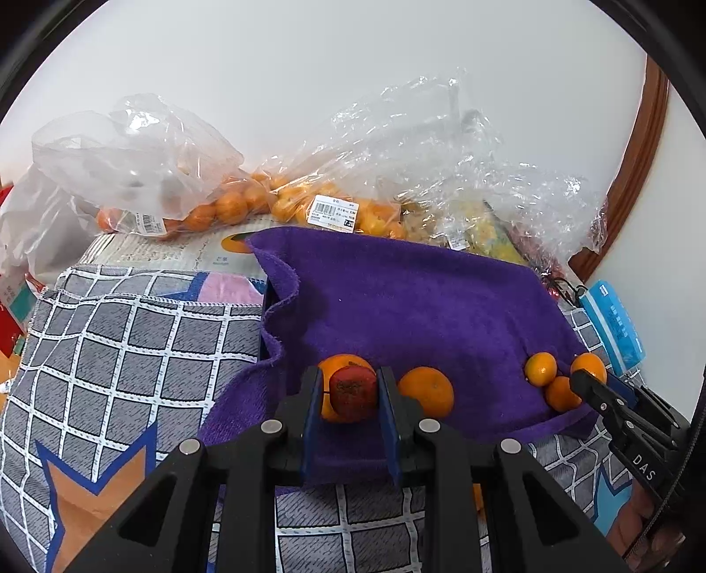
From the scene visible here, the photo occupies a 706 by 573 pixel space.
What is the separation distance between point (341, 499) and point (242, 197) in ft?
1.046

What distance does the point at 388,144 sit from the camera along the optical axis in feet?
0.934

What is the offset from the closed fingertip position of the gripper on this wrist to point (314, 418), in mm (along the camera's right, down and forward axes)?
(-12, 5, -41)

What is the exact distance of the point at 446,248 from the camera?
282mm

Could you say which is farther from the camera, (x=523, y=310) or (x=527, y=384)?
(x=523, y=310)

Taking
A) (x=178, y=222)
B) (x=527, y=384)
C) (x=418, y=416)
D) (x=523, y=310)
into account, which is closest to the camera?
(x=418, y=416)

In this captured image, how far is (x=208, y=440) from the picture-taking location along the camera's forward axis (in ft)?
0.358

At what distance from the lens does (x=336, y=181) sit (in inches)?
11.63

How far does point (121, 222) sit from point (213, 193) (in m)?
0.116

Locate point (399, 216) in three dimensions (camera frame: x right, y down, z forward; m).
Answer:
(0.063, -0.112, 0.322)

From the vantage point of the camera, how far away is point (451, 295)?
0.914 feet

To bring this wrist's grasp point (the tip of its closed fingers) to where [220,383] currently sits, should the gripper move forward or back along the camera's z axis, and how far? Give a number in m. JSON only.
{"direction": "forward", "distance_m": 0.032}

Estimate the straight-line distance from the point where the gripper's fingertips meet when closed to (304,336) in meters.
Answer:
0.082

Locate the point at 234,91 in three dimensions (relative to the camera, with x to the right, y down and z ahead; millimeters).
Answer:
(-146, -275, 242)

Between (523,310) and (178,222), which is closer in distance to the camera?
(178,222)

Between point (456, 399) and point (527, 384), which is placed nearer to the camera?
point (456, 399)

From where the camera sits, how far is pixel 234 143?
296mm

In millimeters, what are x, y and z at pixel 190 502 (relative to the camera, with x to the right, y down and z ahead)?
(-38, 47, 44)

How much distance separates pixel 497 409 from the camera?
0.193 metres

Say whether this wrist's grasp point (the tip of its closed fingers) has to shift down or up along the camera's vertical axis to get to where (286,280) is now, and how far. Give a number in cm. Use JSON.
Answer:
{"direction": "up", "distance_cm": 5.3}

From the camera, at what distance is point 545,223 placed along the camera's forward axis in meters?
0.298

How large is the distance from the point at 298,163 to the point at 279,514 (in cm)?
33.4

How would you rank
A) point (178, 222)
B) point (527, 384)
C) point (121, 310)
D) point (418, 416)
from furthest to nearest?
point (178, 222) → point (527, 384) → point (121, 310) → point (418, 416)

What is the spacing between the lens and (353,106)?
9.70 inches

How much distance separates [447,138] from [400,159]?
0.260 ft

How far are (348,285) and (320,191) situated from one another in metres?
0.130

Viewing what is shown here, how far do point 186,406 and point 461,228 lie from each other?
1.123ft
